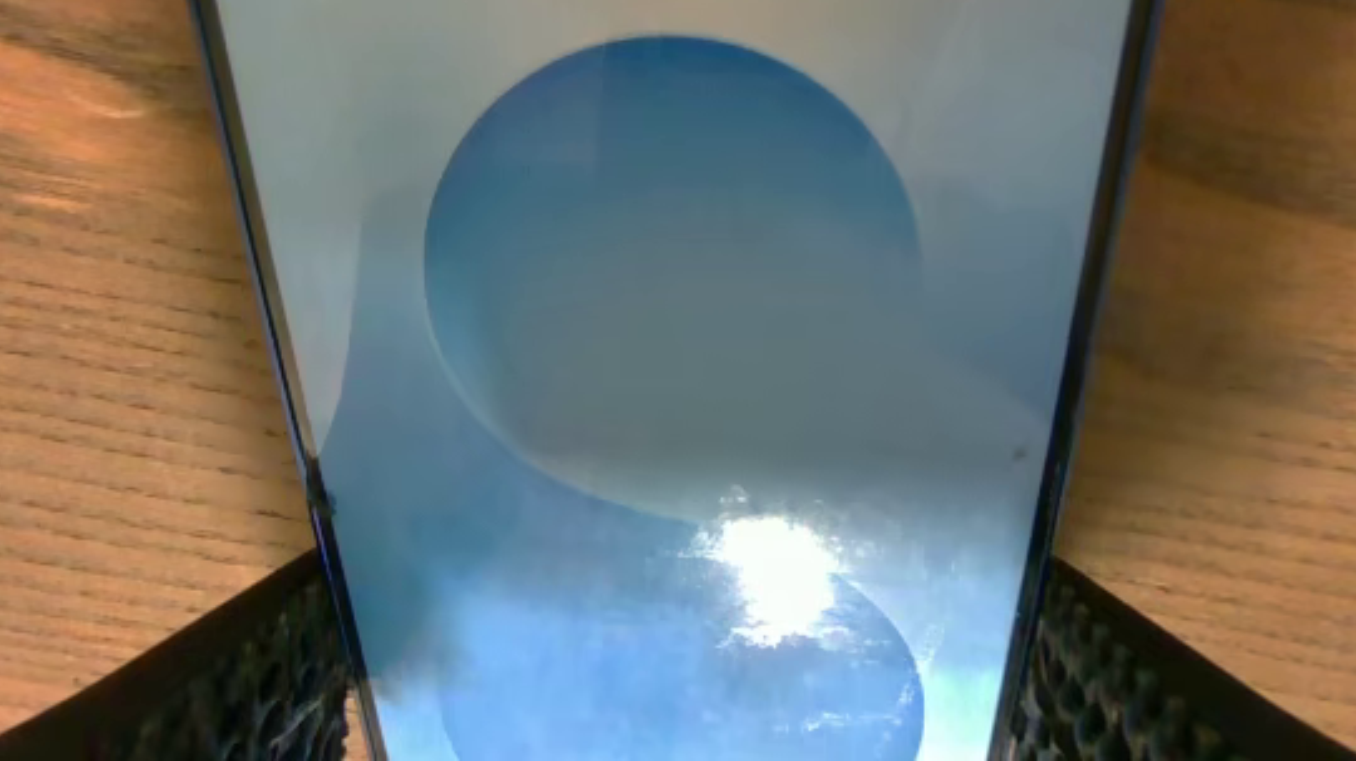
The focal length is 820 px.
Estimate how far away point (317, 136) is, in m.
0.072
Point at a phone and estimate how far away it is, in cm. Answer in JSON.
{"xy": [679, 111], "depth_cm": 7.0}
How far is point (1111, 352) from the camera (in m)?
0.083
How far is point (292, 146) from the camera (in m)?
0.073
